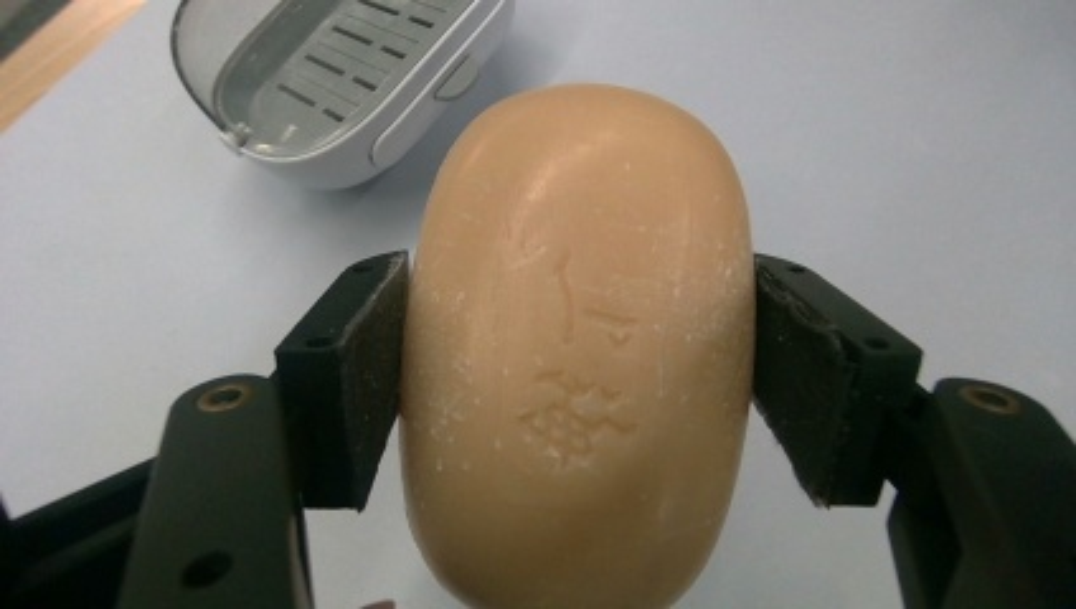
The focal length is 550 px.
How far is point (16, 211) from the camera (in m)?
0.241
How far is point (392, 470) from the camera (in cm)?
20.2
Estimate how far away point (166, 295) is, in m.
0.225
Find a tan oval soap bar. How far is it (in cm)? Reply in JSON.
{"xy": [579, 341], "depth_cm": 7.7}
